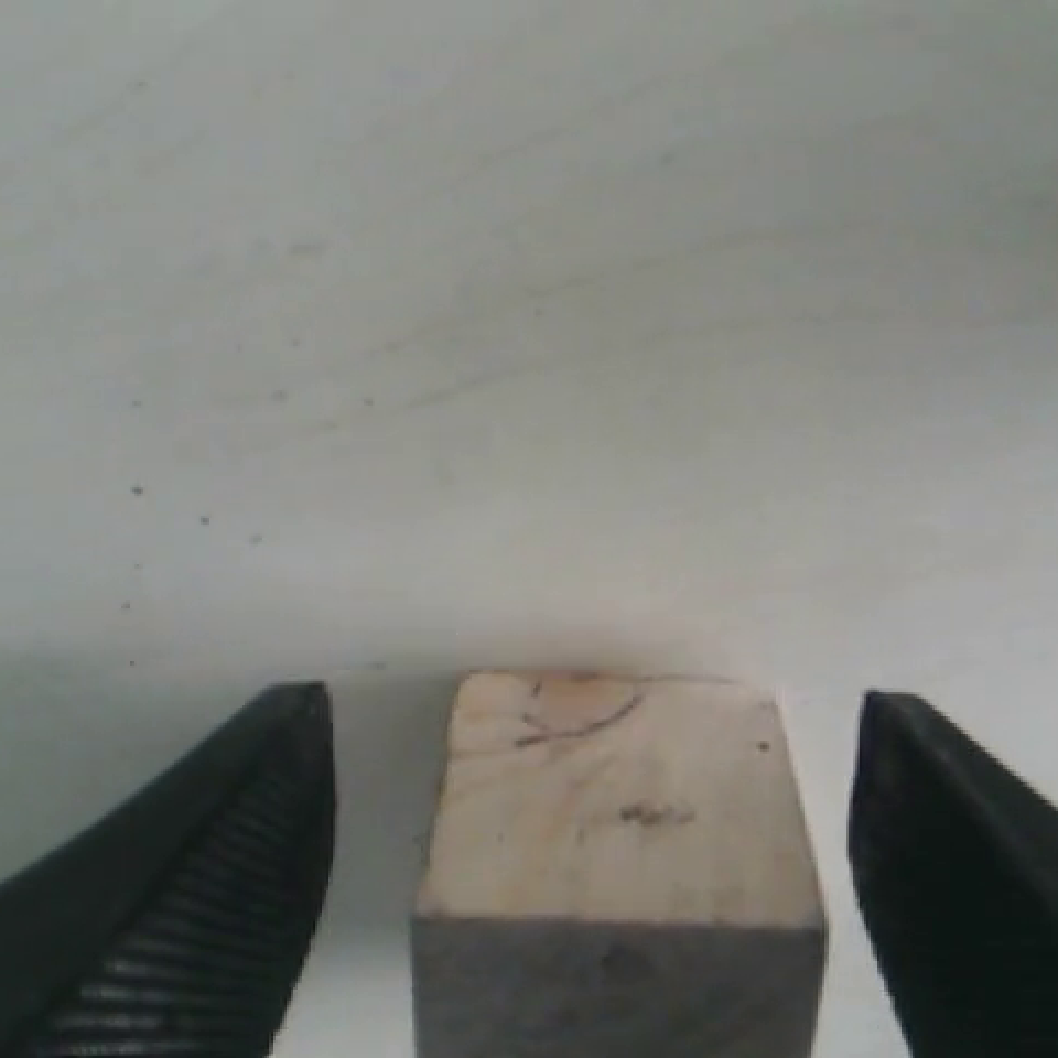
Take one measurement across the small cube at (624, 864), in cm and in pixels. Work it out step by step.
Actual size ≈ 3.7 cm
Edge pixels: (426, 864), (814, 864)
Size in pixels = 814 − 426 = 388 px
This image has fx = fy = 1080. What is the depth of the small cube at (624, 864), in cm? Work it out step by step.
Distance = focal length × actual size / size in pixels = 1080 × 3.7 / 388 = 10.3 cm
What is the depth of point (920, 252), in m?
0.117
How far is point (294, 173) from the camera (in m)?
0.113
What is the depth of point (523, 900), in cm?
10.1
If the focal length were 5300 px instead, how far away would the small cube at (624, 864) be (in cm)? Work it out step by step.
Distance = focal length × actual size / size in pixels = 5300 × 3.7 / 388 = 50.5 cm
